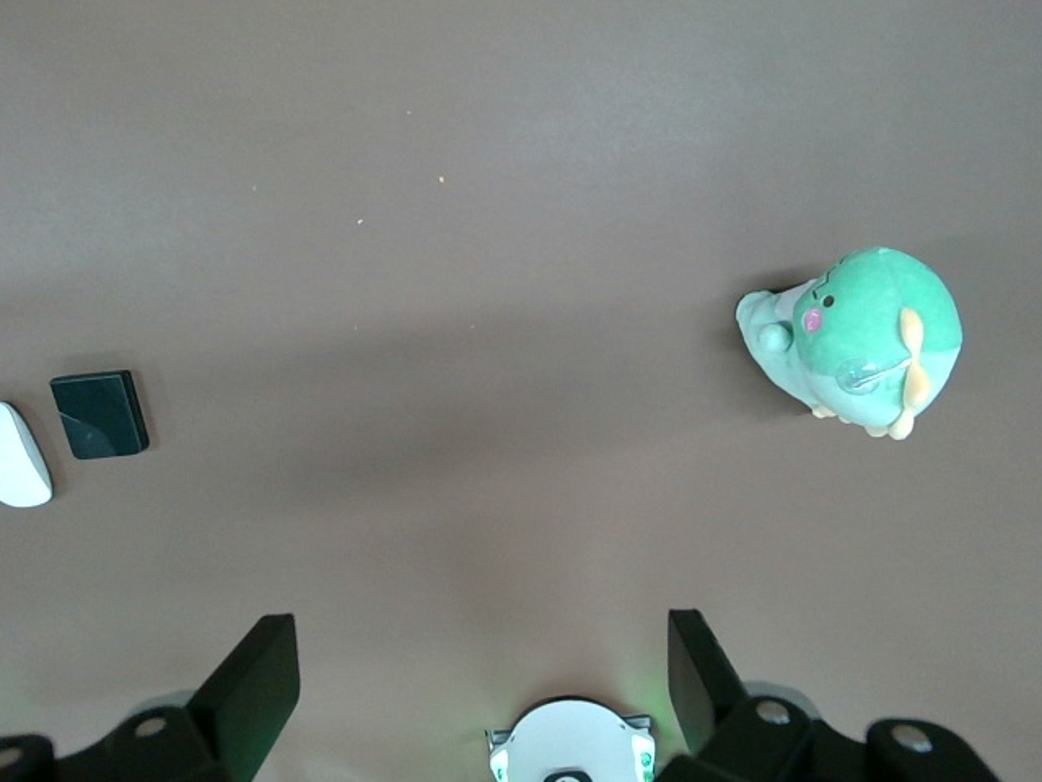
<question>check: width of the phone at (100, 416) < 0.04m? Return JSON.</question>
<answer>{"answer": false}</answer>
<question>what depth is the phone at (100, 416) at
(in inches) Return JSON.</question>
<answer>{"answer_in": 24}</answer>
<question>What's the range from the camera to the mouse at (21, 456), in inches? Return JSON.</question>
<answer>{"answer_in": 24}</answer>
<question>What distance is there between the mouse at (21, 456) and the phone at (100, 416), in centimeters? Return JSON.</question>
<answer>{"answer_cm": 10}</answer>
